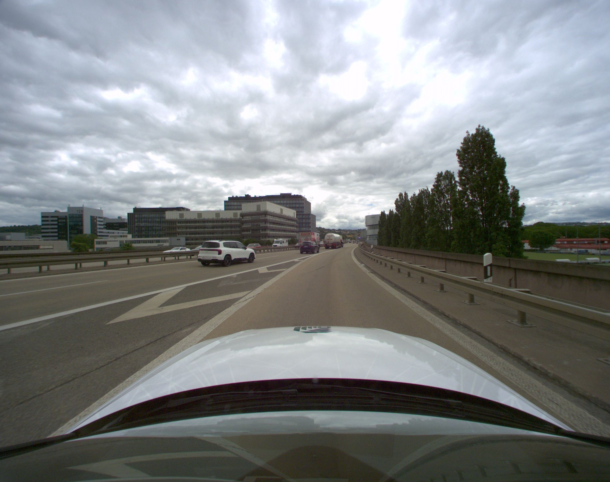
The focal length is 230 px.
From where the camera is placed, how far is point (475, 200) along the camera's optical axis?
86.8 ft

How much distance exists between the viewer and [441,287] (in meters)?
7.06

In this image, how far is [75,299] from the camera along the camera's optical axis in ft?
20.2

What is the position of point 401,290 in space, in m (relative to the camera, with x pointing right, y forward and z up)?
(2.98, 7.35, -1.61)

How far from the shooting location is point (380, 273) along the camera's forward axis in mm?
10712

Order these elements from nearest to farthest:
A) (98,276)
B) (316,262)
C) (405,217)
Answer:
(98,276) → (316,262) → (405,217)

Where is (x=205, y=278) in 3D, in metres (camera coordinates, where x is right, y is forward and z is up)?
(-4.49, 9.88, -1.64)

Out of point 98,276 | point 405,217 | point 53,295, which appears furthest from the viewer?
point 405,217

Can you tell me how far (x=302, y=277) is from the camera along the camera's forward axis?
10.2 metres

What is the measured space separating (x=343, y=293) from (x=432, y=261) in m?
4.81

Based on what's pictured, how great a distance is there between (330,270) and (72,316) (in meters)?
10.0

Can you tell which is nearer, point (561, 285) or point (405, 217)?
point (561, 285)

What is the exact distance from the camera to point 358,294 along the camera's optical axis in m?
6.82

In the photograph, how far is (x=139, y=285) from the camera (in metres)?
8.12

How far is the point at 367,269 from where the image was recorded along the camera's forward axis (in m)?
12.9

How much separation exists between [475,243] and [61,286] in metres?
31.8

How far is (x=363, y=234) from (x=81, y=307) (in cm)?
4811

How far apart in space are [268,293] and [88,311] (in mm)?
4122

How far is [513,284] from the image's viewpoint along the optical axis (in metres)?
5.30

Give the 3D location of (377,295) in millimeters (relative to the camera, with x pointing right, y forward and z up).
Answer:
(1949, 6549, -1594)

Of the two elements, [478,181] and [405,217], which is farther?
[405,217]

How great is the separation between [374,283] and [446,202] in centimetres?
3275
